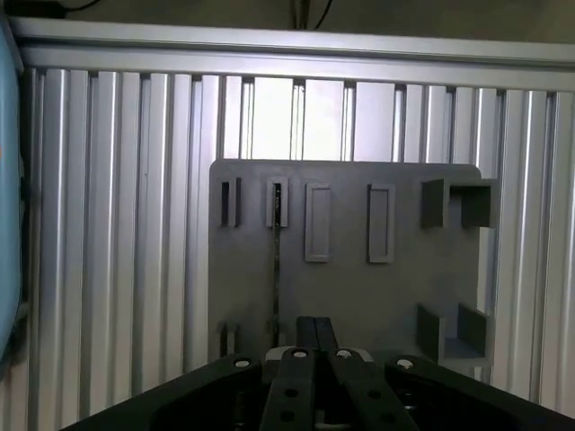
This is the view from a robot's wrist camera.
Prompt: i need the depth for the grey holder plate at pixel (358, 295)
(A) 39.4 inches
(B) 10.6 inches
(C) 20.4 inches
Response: (B) 10.6 inches

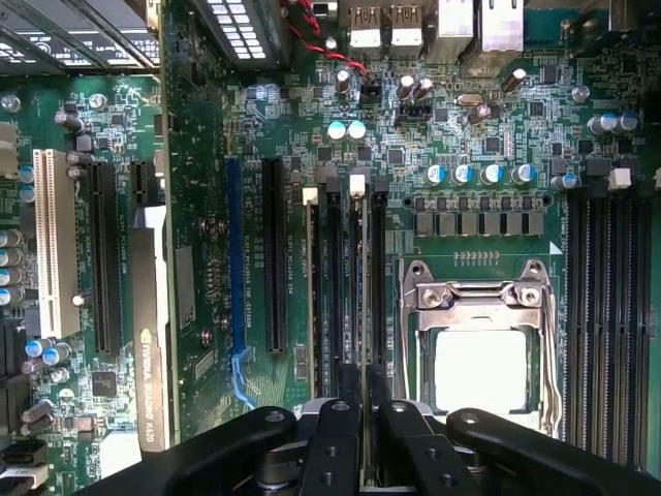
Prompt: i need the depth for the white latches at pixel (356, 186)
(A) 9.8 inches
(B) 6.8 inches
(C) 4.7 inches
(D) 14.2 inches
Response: (B) 6.8 inches

